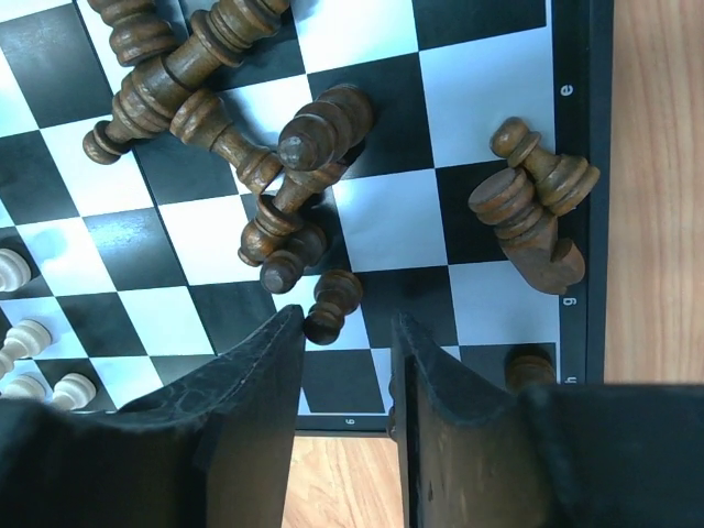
The lateral offset of the black-and-white checkered board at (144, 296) from the gripper fingertips is 79 mm left.
